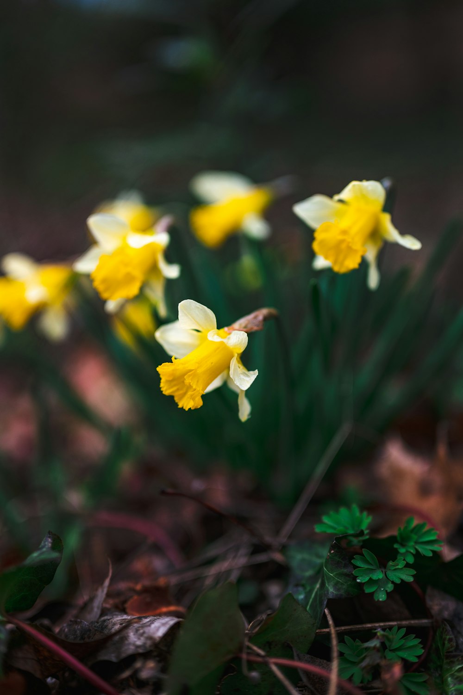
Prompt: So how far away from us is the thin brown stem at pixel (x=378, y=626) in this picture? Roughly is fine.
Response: 233 mm

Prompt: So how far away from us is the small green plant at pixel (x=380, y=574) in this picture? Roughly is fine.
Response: 226 mm

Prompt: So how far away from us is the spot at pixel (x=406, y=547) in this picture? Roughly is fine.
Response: 232 mm

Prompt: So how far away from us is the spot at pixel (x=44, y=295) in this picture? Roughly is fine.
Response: 345 mm

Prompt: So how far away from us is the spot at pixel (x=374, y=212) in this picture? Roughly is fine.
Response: 279 mm

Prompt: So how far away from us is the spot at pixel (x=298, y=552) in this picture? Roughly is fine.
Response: 277 mm

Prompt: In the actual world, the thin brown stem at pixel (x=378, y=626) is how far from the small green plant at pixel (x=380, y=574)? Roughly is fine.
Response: 24 mm

